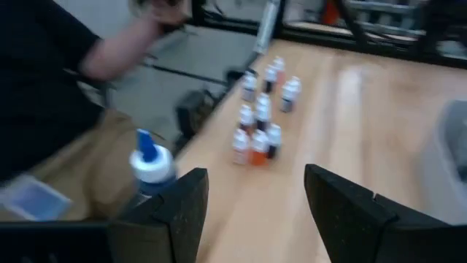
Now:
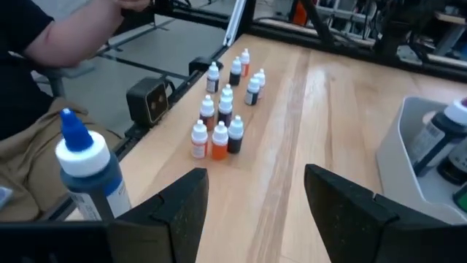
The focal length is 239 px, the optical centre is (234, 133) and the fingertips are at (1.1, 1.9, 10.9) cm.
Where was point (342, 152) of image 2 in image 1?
[380, 156]
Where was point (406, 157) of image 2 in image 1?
[447, 162]
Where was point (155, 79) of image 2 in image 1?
[196, 91]
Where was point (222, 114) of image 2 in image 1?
[259, 121]
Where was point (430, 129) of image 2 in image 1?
out of view
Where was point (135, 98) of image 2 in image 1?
[181, 111]
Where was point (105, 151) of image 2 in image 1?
[169, 162]
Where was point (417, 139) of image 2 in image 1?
[459, 142]
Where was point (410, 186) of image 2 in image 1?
[451, 191]
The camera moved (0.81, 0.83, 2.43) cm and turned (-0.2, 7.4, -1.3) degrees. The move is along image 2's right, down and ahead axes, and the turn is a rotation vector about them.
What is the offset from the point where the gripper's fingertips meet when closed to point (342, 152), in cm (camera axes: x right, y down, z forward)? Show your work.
Match in image 1: (380, 156)
Lens distortion: small
Without the rotation = (380, 156) rotated by (0.2, -7.4, 1.3) degrees = (340, 156)
Shift in y = 156 − 152 = 4 px, too small to triangulate
Depth ≈ 31.5 cm
Right of the camera = (x − centre x) × depth / focal length = (342 − 234) × 31.5 / 239 = 14.2 cm
Down from the camera = (y − centre y) × depth / focal length = (152 − 133) × 31.5 / 239 = 2.5 cm
Offset = (right, down, depth) − fingertips = (14.2, 2.5, 31.5) − (1.1, 1.9, 10.9) = (13.1, 0.6, 20.6) cm
Between the fingers? no
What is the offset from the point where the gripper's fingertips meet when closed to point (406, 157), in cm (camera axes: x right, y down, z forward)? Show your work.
Match in image 1: (447, 162)
Lens distortion: small, but the parallax is too slight for a reliable depth
Depth ≈ 22.8 cm
Right of the camera ≈ 16.6 cm
Down from the camera ≈ 2.3 cm
Offset = (right, down, depth) − fingertips = (16.6, 2.3, 22.8) − (1.1, 1.9, 10.9) = (15.5, 0.4, 11.9) cm
Between the fingers? no
